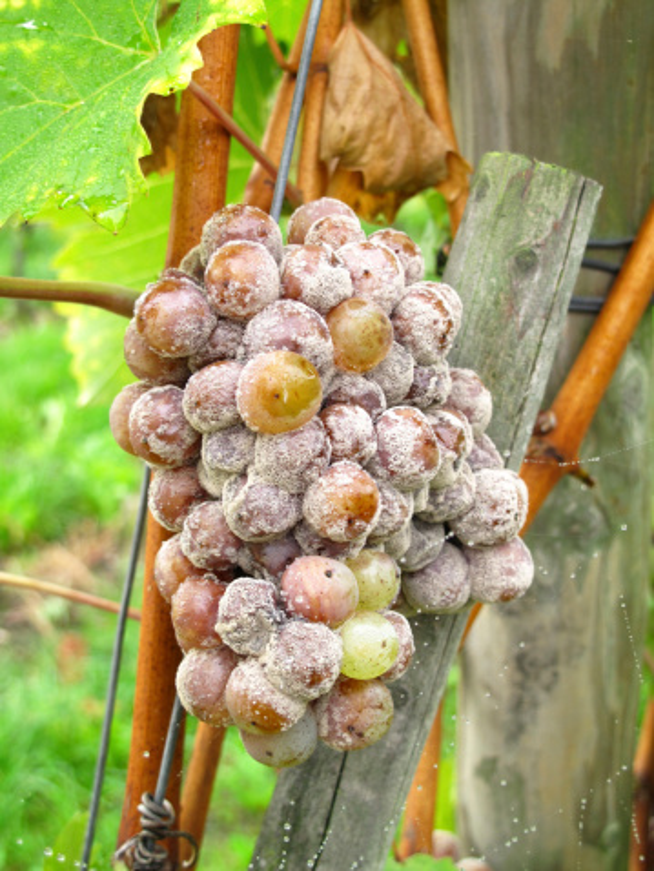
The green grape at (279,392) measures 0.6 inches across.
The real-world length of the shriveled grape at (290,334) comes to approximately 0.6 inches.
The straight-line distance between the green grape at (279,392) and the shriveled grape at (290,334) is 0.5 inches.
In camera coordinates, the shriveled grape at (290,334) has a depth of 9.0 inches.
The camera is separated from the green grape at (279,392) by 8.7 inches.
